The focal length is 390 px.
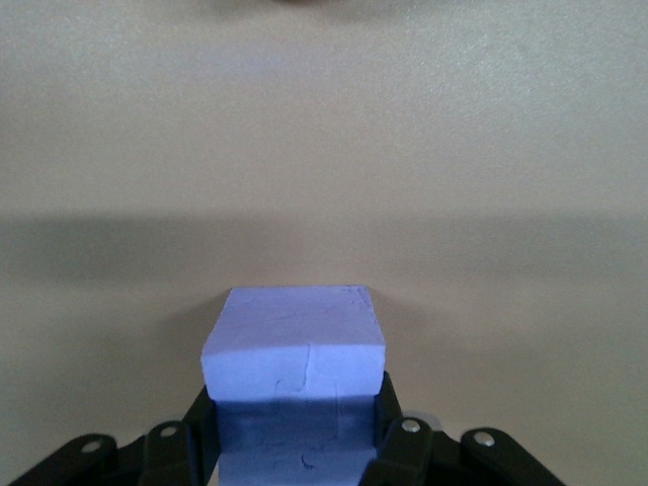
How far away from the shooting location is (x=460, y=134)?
17.0cm

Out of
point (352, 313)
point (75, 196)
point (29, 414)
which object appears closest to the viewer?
point (352, 313)

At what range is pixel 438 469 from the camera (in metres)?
0.103

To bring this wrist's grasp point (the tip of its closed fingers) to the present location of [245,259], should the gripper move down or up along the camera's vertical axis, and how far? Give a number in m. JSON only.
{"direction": "up", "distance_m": 0.053}

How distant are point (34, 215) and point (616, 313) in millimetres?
279

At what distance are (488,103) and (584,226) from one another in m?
0.074

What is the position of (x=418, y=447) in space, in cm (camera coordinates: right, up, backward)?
(2.5, -5.4, -10.4)

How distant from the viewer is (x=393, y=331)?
19.1cm

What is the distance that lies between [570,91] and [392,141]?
80 millimetres

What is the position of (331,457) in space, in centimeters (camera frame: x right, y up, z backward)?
(0.2, -7.2, -13.2)

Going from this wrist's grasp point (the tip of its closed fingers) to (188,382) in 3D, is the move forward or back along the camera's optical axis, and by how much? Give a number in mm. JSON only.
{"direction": "forward", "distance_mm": 28}

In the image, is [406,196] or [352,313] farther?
[406,196]

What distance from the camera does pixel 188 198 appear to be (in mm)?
173

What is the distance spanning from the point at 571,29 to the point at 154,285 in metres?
0.213

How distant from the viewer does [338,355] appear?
0.124m

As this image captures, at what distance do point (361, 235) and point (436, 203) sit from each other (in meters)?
0.037

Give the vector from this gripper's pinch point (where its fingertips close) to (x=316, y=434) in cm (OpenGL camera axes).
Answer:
(0.8, -0.4, 3.4)

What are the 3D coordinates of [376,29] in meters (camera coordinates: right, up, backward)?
(0.020, 0.088, -0.159)

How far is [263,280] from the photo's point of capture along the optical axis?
18.3 centimetres

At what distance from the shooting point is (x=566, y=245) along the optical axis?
0.603 ft

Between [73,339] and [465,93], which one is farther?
[73,339]

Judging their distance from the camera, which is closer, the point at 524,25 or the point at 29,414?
the point at 524,25

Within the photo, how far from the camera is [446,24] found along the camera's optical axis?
0.525ft

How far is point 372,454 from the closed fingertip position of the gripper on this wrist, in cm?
4.2

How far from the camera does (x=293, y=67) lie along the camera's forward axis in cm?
16.1

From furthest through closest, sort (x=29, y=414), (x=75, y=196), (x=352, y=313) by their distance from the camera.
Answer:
(x=29, y=414)
(x=75, y=196)
(x=352, y=313)

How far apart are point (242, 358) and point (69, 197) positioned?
11.5 centimetres
